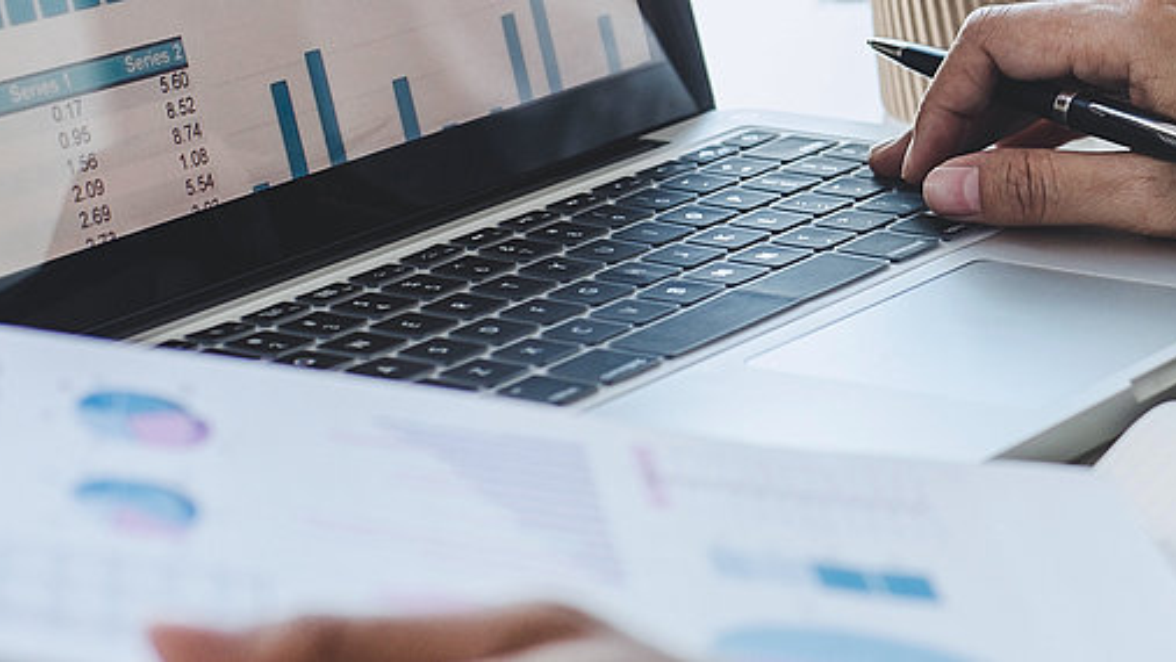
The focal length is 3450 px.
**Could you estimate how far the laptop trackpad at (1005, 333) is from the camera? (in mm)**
I'd estimate 948 mm.

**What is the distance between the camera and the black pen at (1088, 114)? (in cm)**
107.7 cm, roughly.

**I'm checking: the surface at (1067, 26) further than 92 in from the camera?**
nope

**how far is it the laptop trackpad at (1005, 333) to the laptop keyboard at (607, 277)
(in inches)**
It's about 5.3 in.

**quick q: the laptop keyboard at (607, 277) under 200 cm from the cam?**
yep

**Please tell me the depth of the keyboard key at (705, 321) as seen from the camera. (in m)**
That's 0.960 m.

